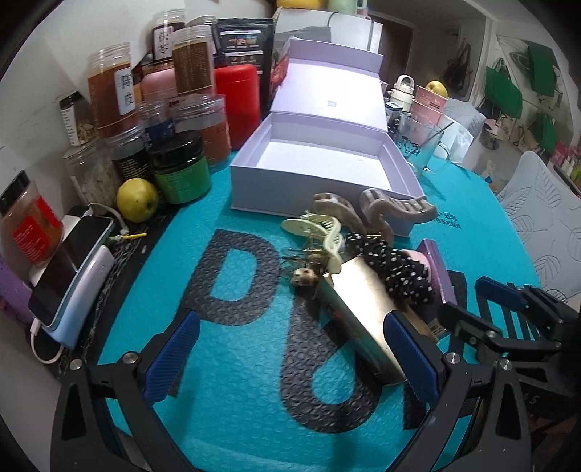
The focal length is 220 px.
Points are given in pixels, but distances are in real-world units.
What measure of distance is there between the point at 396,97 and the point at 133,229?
3.280 ft

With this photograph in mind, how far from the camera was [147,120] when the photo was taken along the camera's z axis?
0.745ft

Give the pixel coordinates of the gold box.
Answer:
(360, 312)

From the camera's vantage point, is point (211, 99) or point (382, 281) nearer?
point (382, 281)

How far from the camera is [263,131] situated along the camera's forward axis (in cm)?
32.4

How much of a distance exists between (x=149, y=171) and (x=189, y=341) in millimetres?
256

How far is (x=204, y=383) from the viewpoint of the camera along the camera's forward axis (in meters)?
0.132

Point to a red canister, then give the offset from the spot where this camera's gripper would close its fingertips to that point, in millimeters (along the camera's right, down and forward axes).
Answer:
(238, 102), offset (-81, -265, 168)

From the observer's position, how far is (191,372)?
136mm

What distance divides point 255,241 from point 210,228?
5.6cm

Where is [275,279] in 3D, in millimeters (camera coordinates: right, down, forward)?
(-13, 30, 201)

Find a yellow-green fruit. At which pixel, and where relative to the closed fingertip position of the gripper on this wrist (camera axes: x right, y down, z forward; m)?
(137,200), offset (-0.174, -0.087, 0.078)

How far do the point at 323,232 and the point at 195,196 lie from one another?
0.554 feet

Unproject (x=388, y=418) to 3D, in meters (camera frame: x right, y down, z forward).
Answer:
(0.076, 0.132, 0.120)

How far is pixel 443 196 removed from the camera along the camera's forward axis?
33.6 cm

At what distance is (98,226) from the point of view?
0.181 metres

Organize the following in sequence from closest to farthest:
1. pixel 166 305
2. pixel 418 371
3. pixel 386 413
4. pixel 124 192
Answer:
1. pixel 418 371
2. pixel 386 413
3. pixel 166 305
4. pixel 124 192

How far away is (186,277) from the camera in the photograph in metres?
0.191

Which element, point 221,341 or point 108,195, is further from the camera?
point 108,195

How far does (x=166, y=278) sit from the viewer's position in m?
0.189
